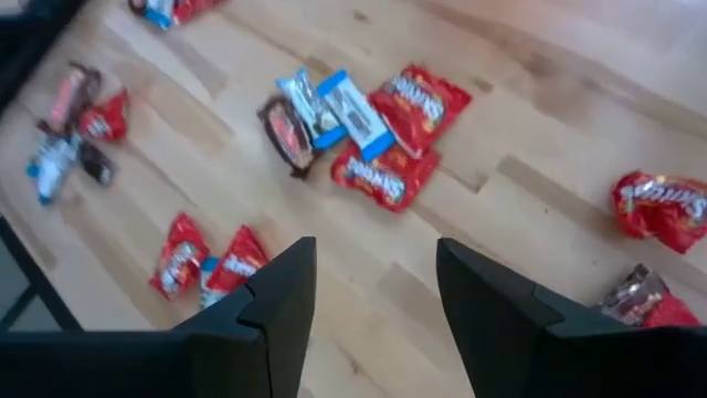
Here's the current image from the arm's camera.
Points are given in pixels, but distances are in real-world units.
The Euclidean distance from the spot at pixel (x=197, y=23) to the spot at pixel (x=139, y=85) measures 4.1 inches.
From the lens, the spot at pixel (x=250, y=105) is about 15.2 inches away.
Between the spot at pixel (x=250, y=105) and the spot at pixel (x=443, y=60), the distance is 8.0 inches.
